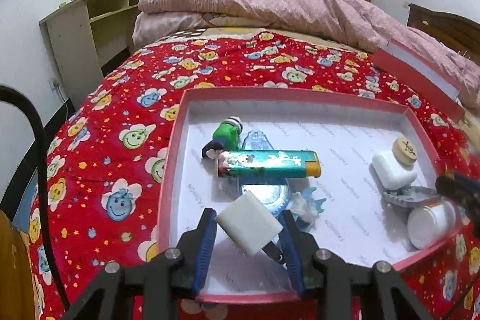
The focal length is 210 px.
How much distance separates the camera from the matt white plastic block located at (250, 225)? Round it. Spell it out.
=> Four inches
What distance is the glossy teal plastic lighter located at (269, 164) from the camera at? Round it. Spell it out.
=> Six inches
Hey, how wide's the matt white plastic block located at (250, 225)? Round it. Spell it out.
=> One inch
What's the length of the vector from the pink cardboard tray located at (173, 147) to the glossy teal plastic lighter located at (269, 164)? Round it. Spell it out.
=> Three inches
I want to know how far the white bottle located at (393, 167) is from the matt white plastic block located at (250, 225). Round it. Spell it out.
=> Six inches
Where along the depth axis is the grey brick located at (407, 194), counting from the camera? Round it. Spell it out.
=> Six inches
